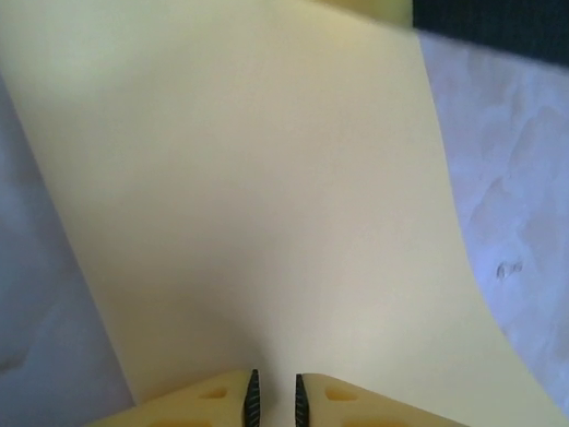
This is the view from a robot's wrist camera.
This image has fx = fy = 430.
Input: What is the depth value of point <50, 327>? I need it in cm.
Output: 7.2 centimetres
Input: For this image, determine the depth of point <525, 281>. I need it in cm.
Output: 14.8 centimetres
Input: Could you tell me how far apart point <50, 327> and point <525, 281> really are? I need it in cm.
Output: 14.5 centimetres
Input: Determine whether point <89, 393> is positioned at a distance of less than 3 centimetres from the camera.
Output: no
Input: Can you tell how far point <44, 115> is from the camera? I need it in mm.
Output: 70 millimetres
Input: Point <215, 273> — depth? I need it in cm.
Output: 8.8 centimetres
